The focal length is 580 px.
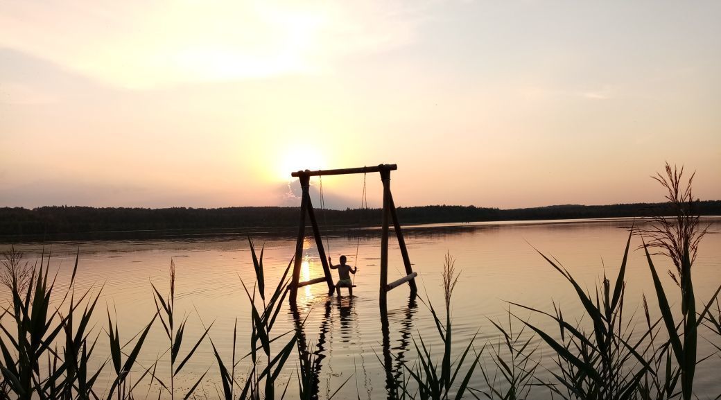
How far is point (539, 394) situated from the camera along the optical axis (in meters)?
6.77

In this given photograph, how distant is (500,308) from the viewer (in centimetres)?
1284

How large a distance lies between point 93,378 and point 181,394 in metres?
3.34

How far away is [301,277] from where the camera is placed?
2102 cm

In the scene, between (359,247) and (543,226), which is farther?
(543,226)

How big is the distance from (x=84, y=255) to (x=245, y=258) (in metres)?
9.61

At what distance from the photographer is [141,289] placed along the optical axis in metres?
17.6

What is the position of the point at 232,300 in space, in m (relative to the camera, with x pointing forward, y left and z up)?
(15.23, 3.37, -2.65)

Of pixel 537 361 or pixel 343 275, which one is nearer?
pixel 537 361

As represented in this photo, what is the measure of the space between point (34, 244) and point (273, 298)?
45201mm

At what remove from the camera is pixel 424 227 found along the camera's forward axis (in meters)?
70.6

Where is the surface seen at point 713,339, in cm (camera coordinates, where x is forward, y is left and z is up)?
(924, -565, -223)

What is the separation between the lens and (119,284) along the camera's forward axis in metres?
18.8

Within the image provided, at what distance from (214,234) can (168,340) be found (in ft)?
168

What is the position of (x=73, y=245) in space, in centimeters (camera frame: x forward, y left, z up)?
(4106, 2044, -325)

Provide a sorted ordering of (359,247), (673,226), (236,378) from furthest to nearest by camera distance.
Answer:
(359,247) → (236,378) → (673,226)

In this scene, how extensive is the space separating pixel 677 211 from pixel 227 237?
5214 centimetres

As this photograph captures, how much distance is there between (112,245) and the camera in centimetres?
4156

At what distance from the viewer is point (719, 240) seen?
102 ft

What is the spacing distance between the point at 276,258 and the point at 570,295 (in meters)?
16.7

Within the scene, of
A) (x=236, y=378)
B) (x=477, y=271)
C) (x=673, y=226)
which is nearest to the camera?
(x=673, y=226)

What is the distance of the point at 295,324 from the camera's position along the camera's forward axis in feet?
39.1
